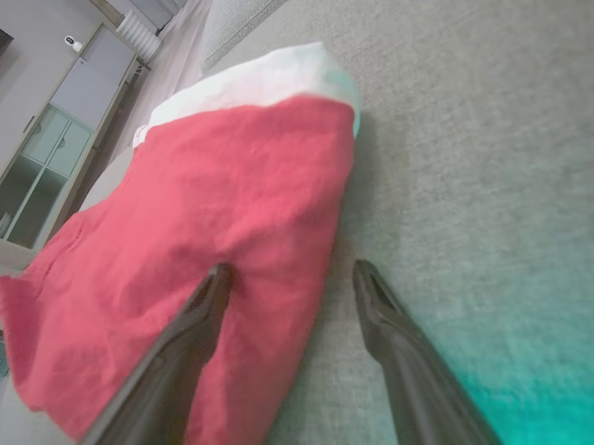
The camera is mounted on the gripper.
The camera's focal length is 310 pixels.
<question>Looking at this photo, what's the depth of the red cloth at (200, 204)? Tell me briefly.</question>
<answer>I'd estimate 10 cm.</answer>
<question>Looking at this photo, what's the depth of the spot at (325, 206)? Tell me briefly.</question>
<answer>I'd estimate 9 cm.</answer>
<question>Looking at this photo, what's the depth of the spot at (163, 397)? Tell me briefly.</question>
<answer>I'd estimate 6 cm.</answer>
